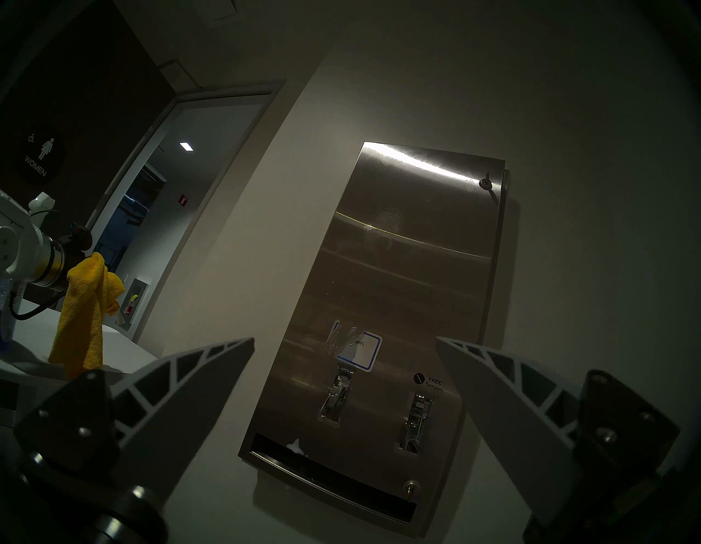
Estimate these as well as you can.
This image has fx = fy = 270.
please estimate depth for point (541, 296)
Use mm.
437 millimeters or so.
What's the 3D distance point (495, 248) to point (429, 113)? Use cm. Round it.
Best guess: 42 centimeters.
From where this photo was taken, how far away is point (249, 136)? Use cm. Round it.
It's 121 centimeters away.
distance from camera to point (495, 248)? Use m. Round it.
Roughly 0.44 meters from the viewpoint.
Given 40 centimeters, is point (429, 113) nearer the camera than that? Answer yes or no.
no
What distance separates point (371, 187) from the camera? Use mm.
Estimated at 534 millimeters.
